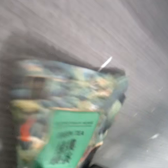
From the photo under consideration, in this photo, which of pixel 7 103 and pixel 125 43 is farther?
pixel 125 43

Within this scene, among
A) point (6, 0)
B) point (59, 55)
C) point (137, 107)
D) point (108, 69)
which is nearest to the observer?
point (6, 0)

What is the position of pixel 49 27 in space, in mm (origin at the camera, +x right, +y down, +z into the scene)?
(-13, -20, 65)

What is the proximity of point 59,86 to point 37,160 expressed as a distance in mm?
32

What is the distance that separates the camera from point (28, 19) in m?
0.058

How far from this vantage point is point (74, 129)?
8.3 centimetres

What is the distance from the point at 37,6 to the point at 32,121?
4.0cm

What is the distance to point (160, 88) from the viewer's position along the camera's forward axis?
0.472 ft

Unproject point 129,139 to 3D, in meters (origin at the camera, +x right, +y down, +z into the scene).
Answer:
(0.031, 0.039, 0.150)

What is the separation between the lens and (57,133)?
7.7 centimetres

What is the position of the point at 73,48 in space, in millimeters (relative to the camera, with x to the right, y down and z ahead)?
(-5, -14, 77)

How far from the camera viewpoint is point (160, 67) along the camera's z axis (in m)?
0.132

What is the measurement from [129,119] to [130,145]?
3.0cm

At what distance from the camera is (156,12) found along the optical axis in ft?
0.346

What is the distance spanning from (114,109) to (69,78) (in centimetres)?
3.8

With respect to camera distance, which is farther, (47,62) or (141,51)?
(141,51)

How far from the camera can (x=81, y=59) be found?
83 millimetres

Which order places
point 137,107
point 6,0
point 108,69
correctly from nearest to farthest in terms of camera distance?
point 6,0
point 108,69
point 137,107

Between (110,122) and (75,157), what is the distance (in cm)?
2.7

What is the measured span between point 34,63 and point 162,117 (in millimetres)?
133

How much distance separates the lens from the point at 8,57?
0.191 ft

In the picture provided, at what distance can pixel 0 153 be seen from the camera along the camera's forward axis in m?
0.071
